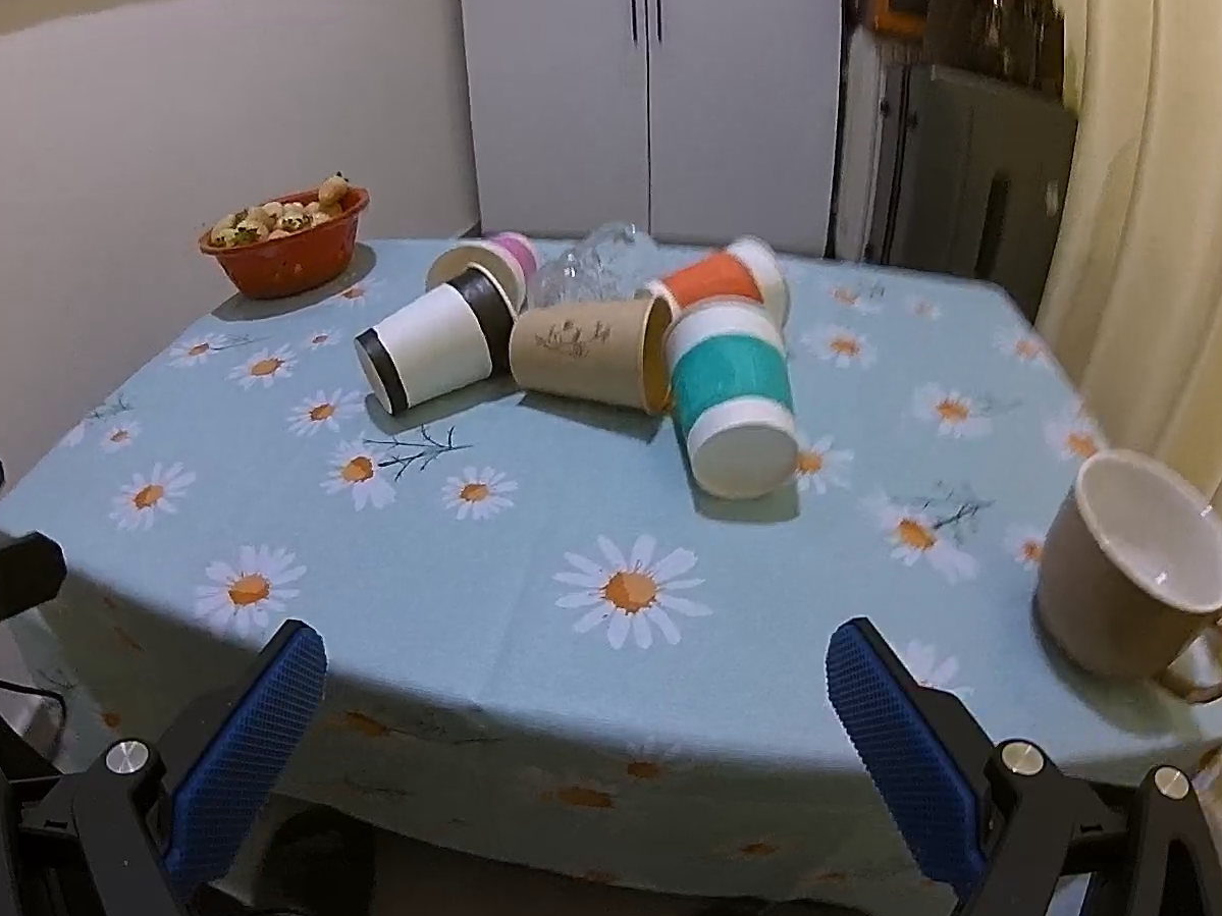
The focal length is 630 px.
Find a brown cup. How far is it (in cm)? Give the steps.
Position in the image: (581, 351)
Endpoints: (509, 349), (663, 355)
Size in pixels = sqrt((663 - 509)**2 + (355 - 349)**2) = 154 px
Actual size ~ 9.2 cm
Depth = focal length * actual size / size in pixels = 630 * 9.2 / 154 = 37.6 cm
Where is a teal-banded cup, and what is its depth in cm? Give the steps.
Position in the image: (729, 370)
Endpoints: (675, 408), (790, 388)
Size in pixels = sqrt((790 - 675)**2 + (408 - 388)**2) = 117 px
Actual size ~ 5.9 cm
Depth = focal length * actual size / size in pixels = 630 * 5.9 / 117 = 31.8 cm
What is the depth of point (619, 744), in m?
0.218
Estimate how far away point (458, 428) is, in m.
0.373
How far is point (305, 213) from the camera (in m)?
0.591
